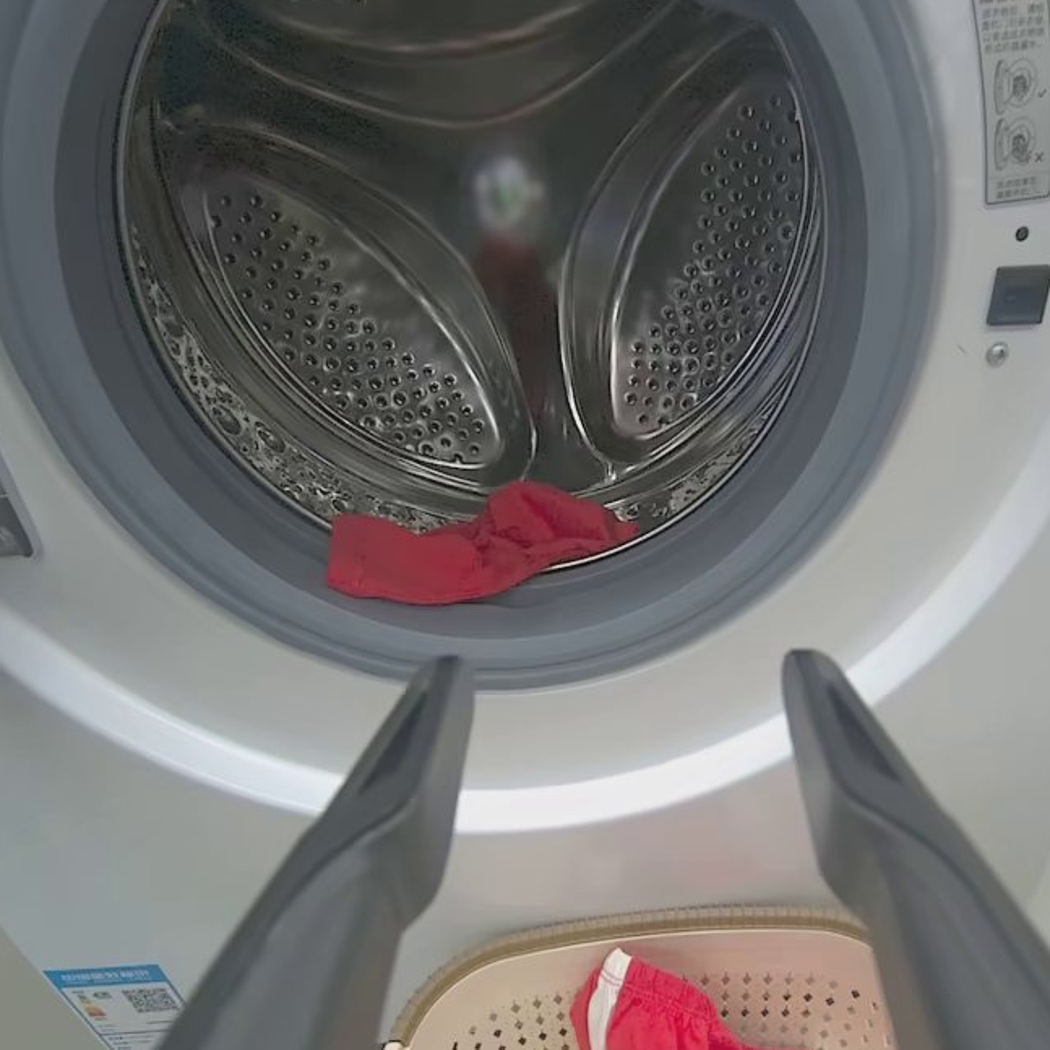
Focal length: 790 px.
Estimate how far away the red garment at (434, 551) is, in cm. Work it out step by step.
Actual size ≈ 12.7 cm
Endpoints: (327, 572), (616, 518)
Size in the image = √((616 − 327)² + (572 − 518)²) = 294 px
Distance = focal length × actual size / size in the image = 790 × 12.7 / 294 = 34.1 cm
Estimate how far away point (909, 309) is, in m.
0.283
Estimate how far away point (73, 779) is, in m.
0.348
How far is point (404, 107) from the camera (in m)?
0.502
